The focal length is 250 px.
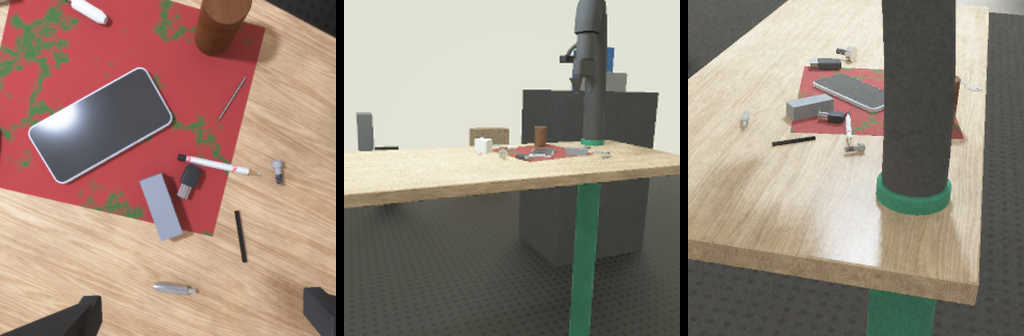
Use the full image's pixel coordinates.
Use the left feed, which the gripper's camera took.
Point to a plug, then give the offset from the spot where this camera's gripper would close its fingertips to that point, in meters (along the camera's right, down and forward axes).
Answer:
(188,180), offset (0.009, -0.039, 0.183)

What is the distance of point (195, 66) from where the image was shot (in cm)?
28.6

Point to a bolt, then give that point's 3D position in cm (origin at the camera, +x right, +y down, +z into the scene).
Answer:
[277,171], at (12.6, 0.3, 28.2)

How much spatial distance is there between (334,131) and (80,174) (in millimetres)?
302

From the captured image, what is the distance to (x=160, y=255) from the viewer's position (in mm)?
296

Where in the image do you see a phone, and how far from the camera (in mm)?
(101, 125), 280 mm

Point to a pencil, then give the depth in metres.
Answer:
[215, 164], 0.284 metres

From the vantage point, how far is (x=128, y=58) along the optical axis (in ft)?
0.935

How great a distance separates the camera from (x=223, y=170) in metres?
0.291

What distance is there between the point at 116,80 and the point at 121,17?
0.238 feet

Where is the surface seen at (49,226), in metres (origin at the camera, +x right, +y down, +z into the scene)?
(-0.136, 0.067, 0.294)

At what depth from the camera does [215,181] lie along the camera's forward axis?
292mm

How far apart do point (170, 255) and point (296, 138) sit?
0.205 meters

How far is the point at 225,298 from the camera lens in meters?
0.299

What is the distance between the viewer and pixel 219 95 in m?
0.287

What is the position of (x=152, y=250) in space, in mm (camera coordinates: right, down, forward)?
(-19, 97, 296)

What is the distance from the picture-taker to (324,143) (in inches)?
11.44

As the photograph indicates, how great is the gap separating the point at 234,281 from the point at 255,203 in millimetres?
97

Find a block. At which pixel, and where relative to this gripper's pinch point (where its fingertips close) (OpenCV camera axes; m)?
(161, 207), offset (-0.021, -0.011, 0.175)
